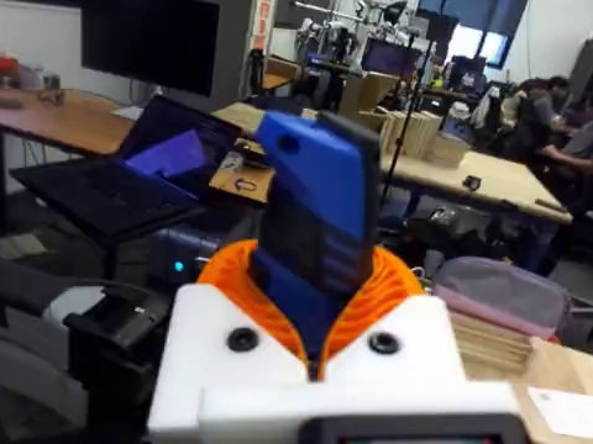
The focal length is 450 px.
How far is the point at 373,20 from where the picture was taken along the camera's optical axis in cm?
469.7

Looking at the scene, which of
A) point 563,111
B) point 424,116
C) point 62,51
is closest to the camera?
point 62,51

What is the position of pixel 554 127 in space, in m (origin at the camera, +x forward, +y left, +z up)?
(4.181, -2.411, 0.887)

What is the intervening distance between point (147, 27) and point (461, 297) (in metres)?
1.49

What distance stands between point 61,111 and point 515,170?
2.43m

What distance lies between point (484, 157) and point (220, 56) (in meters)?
1.73

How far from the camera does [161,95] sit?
112.8 cm

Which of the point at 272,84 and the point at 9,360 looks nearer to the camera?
the point at 9,360

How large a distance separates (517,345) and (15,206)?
237.7cm

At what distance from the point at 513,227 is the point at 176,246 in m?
2.00

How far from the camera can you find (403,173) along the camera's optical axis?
2.19 meters

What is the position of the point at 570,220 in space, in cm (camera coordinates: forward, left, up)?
(208.0, -127.1, 0.9)

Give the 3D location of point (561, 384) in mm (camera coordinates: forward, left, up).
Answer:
(779, -459, -282)

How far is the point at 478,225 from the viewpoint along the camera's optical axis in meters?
2.89

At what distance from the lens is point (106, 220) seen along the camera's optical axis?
845mm

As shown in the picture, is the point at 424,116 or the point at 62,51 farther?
the point at 424,116

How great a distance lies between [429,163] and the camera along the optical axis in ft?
7.96

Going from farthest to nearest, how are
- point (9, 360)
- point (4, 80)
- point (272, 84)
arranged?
point (272, 84), point (4, 80), point (9, 360)

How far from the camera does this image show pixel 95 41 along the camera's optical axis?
1765mm

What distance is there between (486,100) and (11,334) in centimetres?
548.7

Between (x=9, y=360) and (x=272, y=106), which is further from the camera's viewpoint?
(x=272, y=106)

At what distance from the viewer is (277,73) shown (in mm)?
3683

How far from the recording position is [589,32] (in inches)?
206.35
